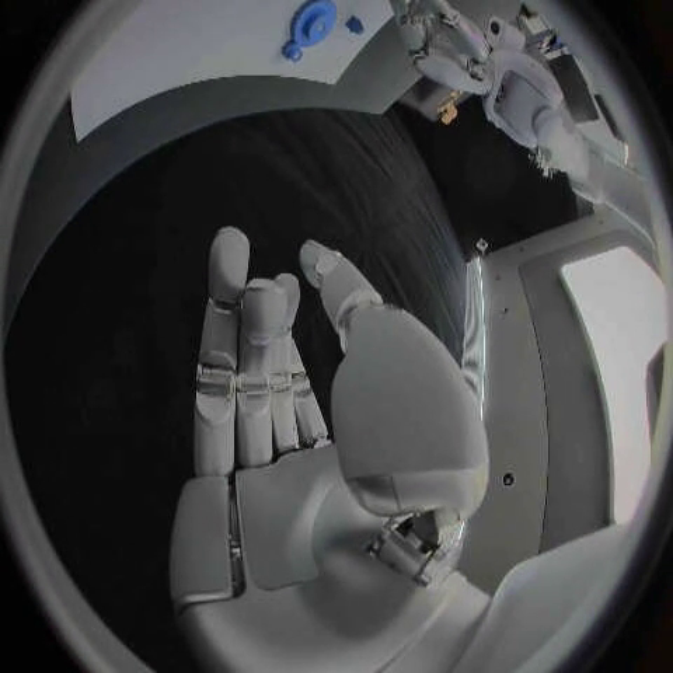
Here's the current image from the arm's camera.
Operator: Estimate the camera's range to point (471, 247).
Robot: Roughly 231.3 cm.
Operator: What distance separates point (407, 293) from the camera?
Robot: Roughly 103.2 cm.
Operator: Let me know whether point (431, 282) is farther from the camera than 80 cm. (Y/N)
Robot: Y.
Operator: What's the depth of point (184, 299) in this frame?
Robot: Roughly 38.9 cm.
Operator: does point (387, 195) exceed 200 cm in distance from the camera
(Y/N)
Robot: N.
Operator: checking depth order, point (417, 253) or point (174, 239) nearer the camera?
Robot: Point (174, 239).
